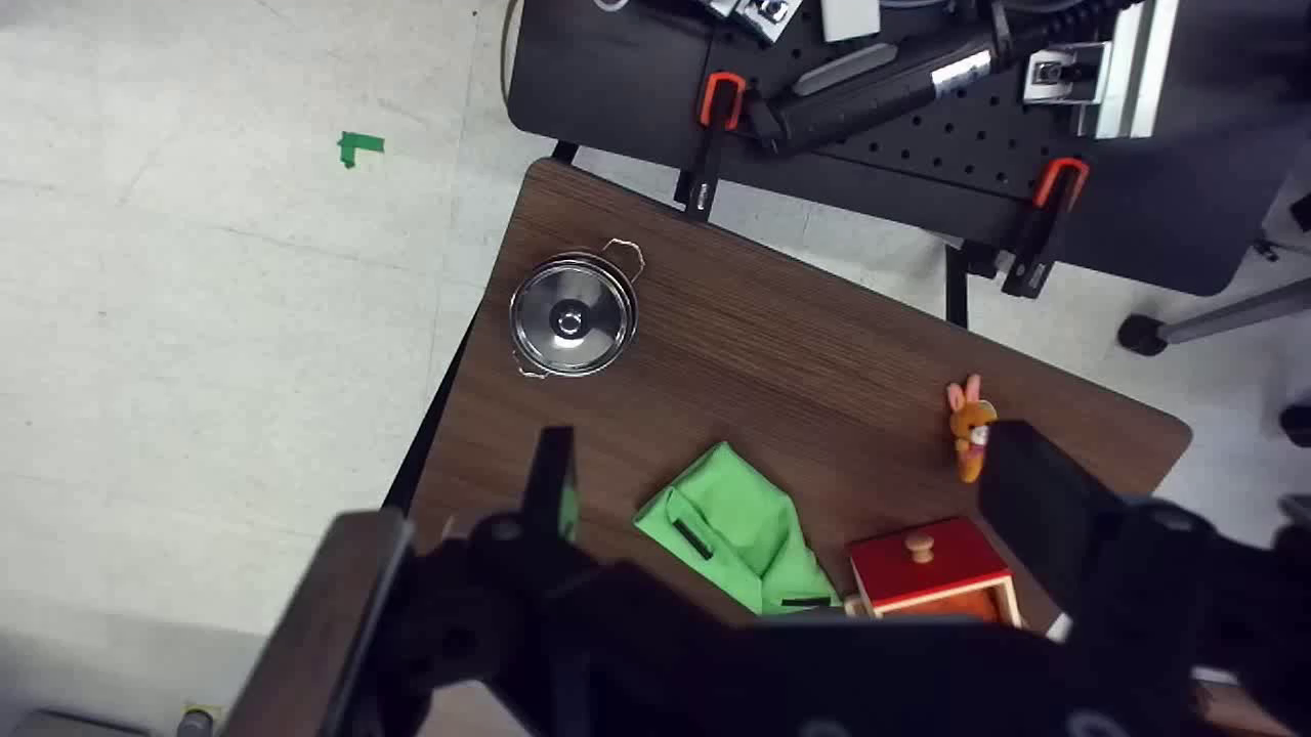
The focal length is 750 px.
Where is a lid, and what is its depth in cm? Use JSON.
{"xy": [571, 305], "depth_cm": 57.7}
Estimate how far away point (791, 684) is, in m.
0.074
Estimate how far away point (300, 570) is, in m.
1.613
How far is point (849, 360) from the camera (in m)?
0.638
